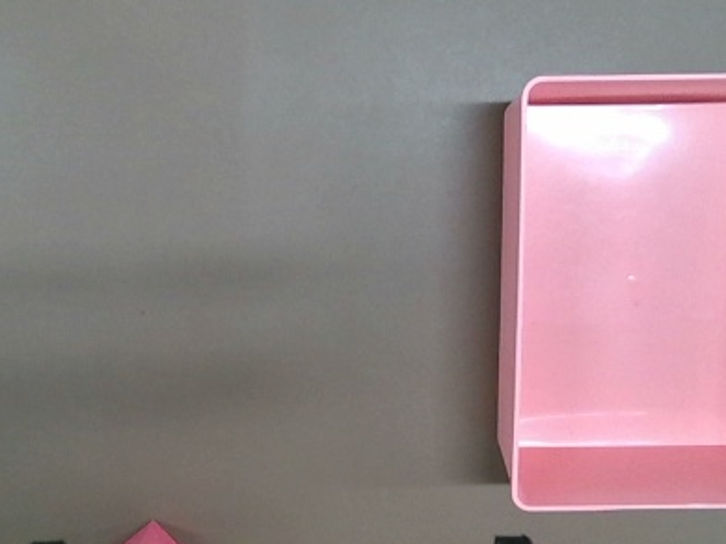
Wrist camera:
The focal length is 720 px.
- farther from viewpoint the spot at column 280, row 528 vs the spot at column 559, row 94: spot at column 280, row 528
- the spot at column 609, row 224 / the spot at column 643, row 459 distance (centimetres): 20.5
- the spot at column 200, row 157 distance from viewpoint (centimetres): 60.8
